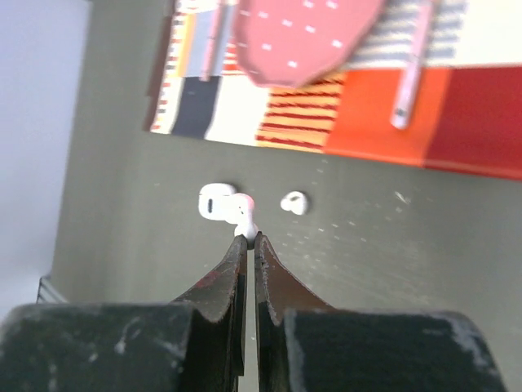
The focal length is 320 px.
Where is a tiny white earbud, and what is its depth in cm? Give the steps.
Location: (294, 202)
Opposite edges: (292, 212), (299, 192)
Span in the image = √((299 - 292)² + (212 - 192)²) = 21 px
Real span ≈ 2.2 cm
Depth = focal length × real span / span in the image = 320 × 2.2 / 21 = 33.5 cm
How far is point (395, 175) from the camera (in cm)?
27.4
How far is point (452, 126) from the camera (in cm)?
24.4
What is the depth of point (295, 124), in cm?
33.9
